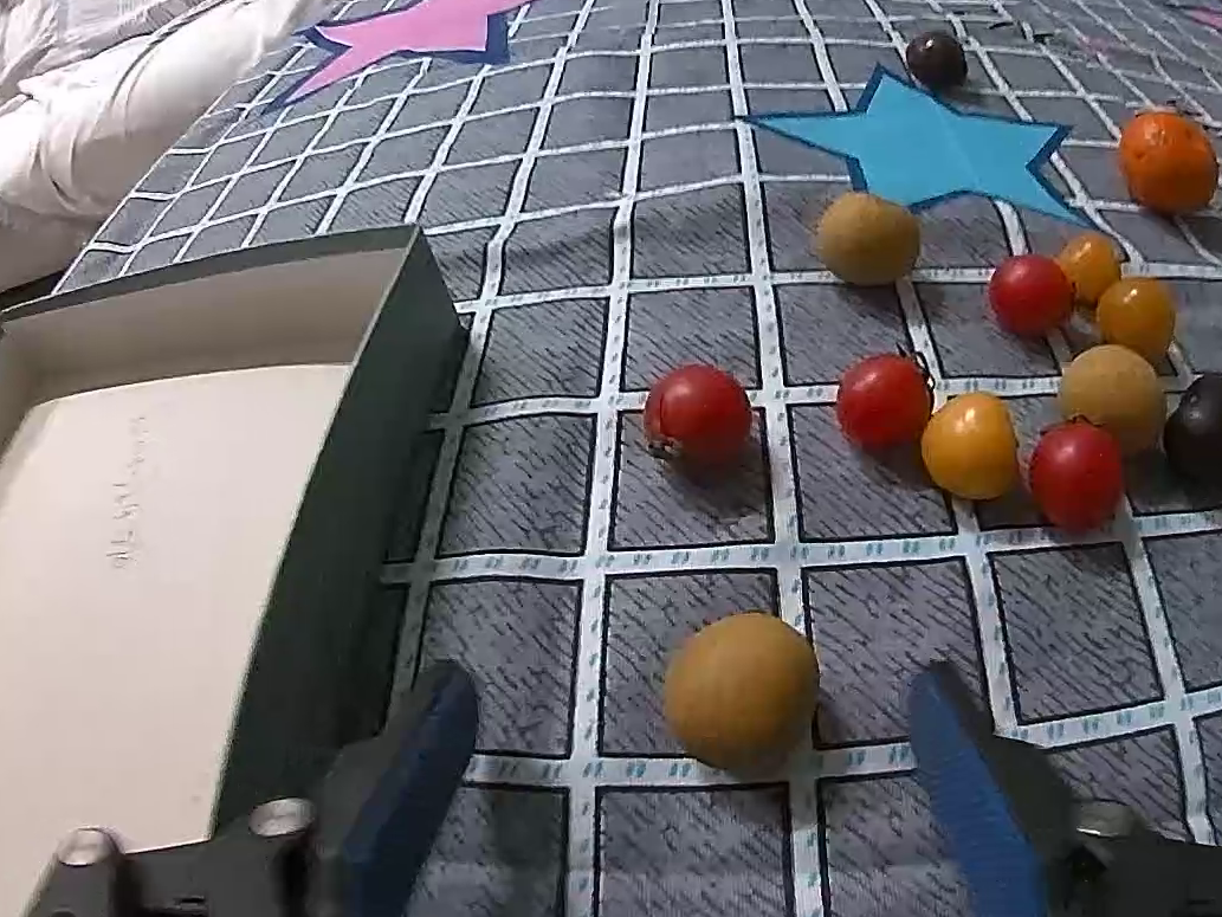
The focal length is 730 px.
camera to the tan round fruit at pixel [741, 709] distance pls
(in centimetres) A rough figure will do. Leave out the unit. 11
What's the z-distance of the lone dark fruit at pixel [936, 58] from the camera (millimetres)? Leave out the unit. 246
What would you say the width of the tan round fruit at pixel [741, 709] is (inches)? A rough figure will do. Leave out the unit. 1
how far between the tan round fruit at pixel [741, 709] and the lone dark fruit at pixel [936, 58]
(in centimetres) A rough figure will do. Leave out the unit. 26
